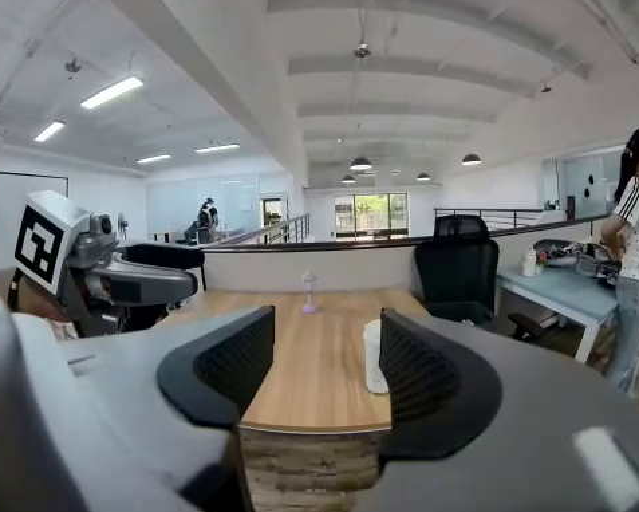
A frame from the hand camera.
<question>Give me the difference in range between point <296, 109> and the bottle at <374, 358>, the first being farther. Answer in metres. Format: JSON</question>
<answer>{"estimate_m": 3.571}</answer>
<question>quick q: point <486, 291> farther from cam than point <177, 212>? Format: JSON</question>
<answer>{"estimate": false}</answer>
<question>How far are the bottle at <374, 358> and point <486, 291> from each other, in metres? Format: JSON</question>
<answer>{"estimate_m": 1.009}</answer>
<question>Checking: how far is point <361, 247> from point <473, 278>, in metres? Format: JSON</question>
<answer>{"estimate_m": 0.700}</answer>
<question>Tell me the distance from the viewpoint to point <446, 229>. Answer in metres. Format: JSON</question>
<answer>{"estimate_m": 1.039}</answer>
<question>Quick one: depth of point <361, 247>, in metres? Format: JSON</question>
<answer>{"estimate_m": 1.156}</answer>
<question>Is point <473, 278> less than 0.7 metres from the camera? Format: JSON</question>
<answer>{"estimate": false}</answer>
